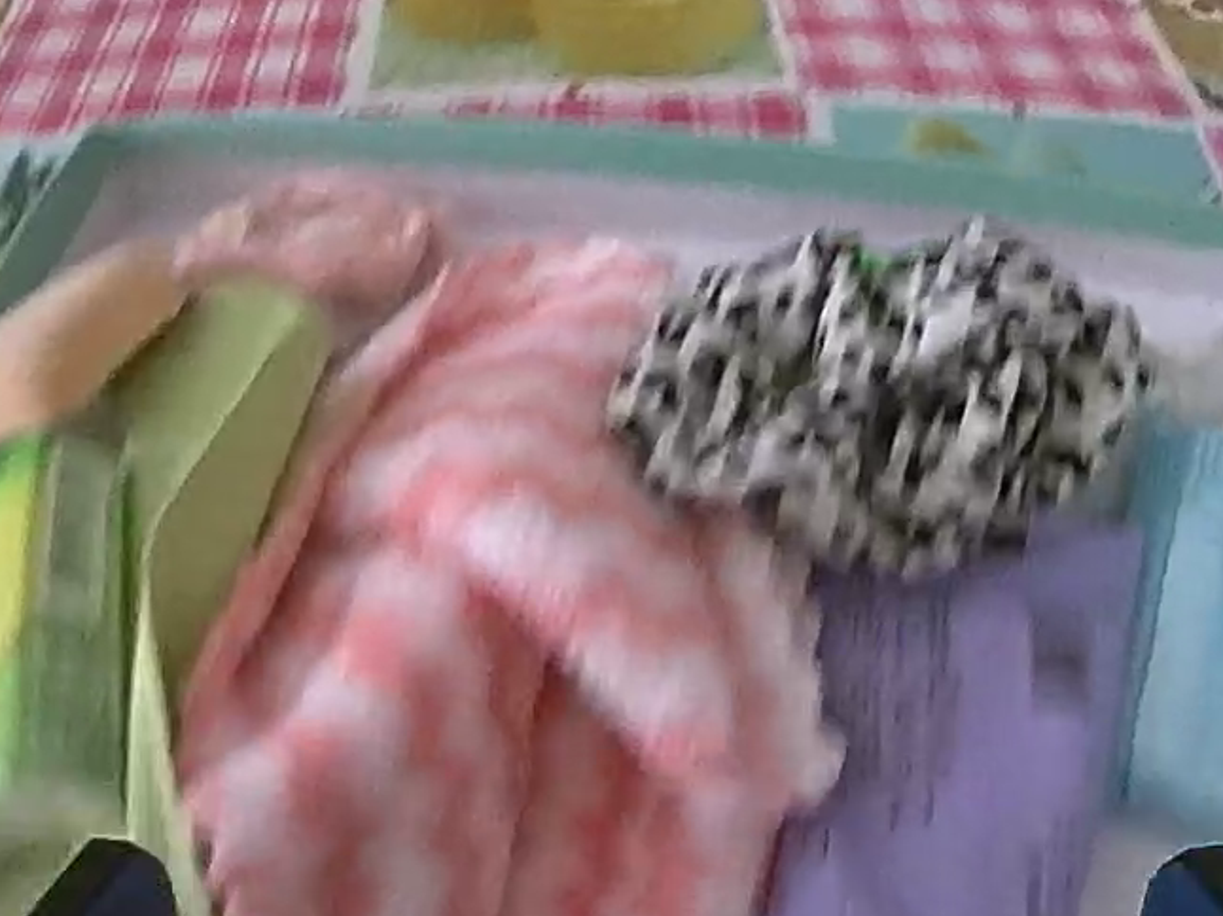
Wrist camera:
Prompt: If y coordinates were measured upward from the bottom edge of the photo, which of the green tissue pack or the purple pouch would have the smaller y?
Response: the purple pouch

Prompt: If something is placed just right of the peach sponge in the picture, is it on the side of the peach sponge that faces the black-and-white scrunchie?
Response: yes

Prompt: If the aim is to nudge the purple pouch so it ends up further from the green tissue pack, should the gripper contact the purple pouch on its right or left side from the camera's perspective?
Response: left

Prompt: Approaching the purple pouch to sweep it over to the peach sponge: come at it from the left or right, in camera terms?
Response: right

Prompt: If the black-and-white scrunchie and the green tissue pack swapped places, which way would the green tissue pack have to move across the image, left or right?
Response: right

